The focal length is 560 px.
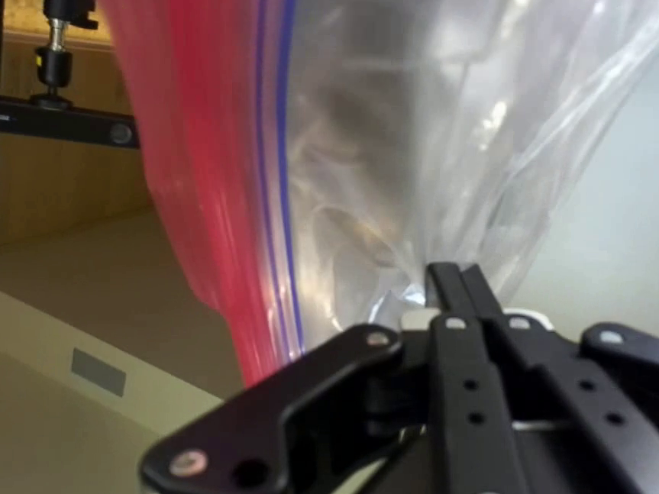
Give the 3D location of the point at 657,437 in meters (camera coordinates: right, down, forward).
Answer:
(0.049, 0.029, 0.081)

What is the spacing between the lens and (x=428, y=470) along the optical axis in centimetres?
8.5

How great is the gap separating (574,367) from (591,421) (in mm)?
17

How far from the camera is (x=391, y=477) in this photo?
0.280 ft

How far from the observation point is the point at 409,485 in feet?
0.27

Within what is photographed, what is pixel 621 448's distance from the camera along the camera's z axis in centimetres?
8.0

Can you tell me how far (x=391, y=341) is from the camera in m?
0.12

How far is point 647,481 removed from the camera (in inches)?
2.82

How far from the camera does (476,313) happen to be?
13.7cm

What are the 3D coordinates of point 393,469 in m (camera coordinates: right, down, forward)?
(0.010, 0.035, 0.087)

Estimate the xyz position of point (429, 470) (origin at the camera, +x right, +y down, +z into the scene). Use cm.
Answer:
(1.5, 3.4, 8.5)

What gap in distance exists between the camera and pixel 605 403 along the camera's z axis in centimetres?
9.1

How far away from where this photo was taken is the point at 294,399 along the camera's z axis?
0.329 feet

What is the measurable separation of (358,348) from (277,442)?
0.03m
